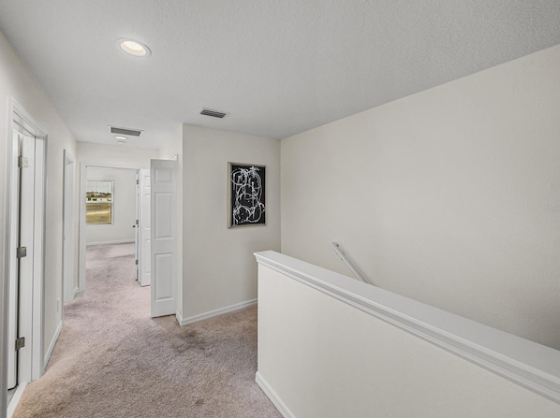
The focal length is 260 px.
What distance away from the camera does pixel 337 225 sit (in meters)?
2.96

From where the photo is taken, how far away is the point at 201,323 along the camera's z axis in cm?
308

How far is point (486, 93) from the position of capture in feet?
5.78

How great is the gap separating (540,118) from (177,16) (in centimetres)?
214

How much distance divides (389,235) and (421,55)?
145 centimetres

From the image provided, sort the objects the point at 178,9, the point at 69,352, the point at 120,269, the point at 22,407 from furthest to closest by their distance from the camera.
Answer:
the point at 120,269 > the point at 69,352 > the point at 22,407 > the point at 178,9

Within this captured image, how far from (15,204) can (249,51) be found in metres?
2.13

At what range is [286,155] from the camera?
377 centimetres

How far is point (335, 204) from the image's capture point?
2.97m

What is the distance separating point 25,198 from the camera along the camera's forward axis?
2047 millimetres

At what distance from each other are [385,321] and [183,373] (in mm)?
1889

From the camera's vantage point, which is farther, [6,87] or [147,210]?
[147,210]

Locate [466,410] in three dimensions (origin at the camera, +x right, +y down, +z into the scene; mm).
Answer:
(596, 644, 819)

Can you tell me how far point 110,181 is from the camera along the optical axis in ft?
27.2

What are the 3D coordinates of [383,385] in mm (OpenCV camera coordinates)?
(433, 739, 1074)

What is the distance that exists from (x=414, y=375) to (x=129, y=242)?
30.7 feet

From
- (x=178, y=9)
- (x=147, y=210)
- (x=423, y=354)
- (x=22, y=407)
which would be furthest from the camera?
(x=147, y=210)

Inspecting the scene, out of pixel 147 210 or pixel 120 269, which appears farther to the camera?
pixel 120 269

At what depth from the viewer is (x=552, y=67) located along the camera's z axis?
1505mm

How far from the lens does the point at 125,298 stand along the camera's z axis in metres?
3.82

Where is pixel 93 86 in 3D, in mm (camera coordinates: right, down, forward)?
(-1480, -972, 2043)

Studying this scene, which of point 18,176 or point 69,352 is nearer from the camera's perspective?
point 18,176

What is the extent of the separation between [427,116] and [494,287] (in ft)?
4.46
